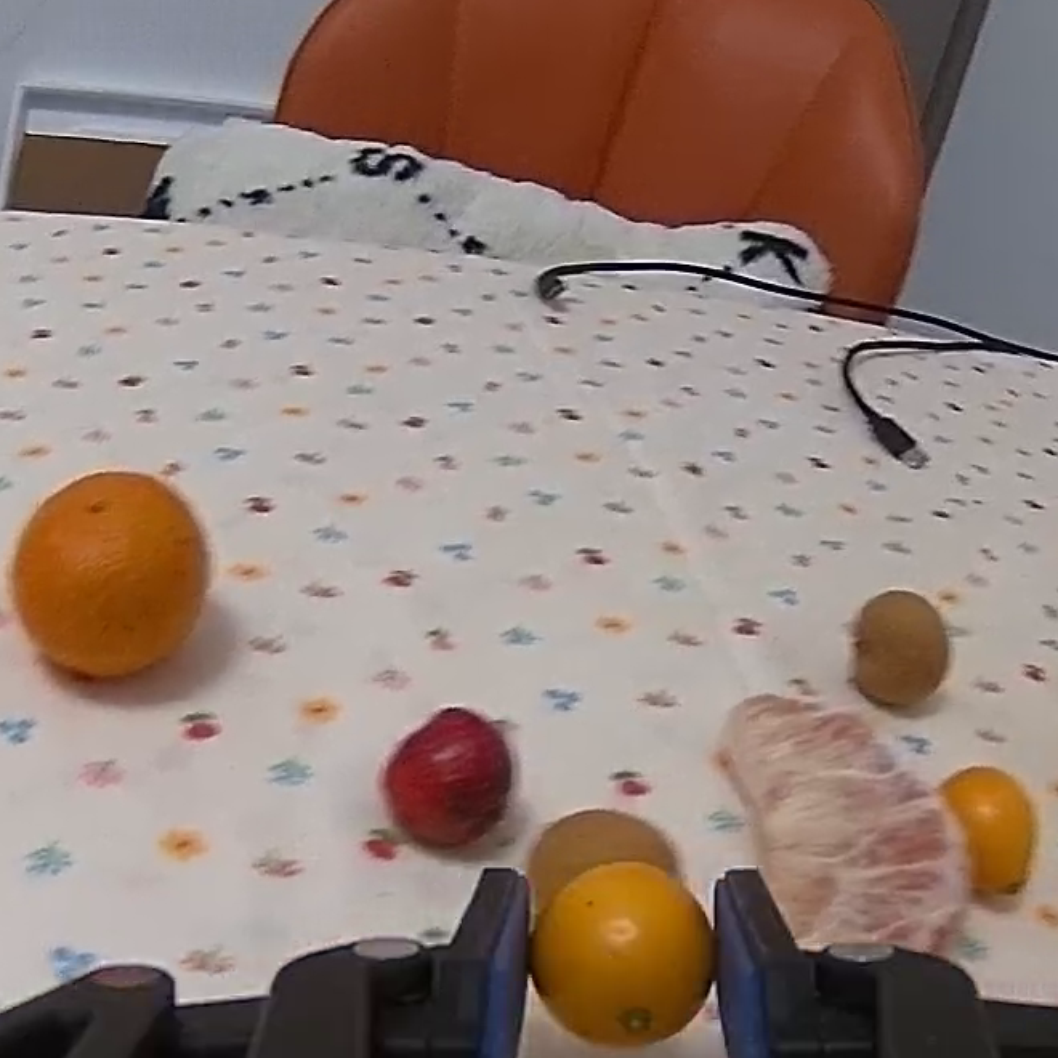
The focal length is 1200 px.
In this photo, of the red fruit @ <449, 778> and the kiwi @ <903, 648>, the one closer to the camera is the red fruit.
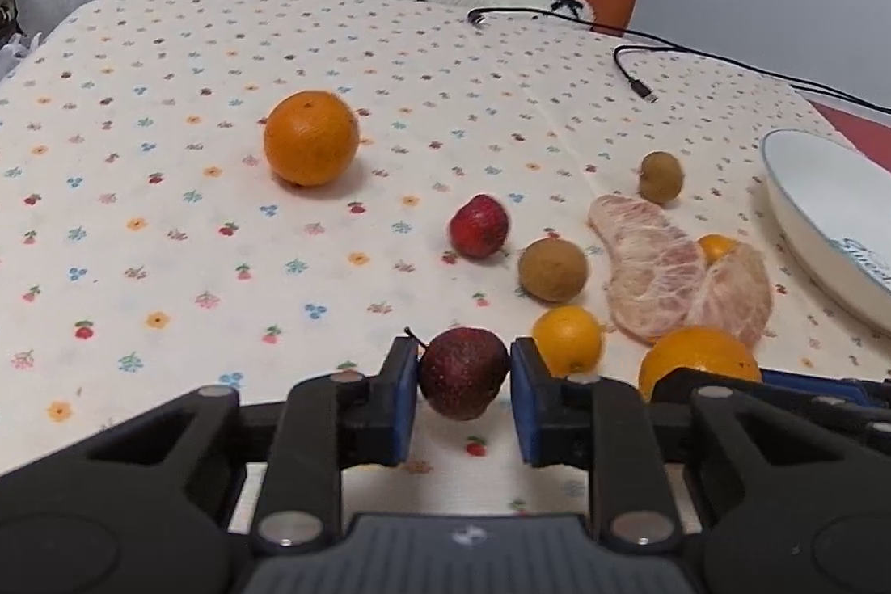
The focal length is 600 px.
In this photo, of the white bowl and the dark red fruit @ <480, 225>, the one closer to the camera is the dark red fruit.
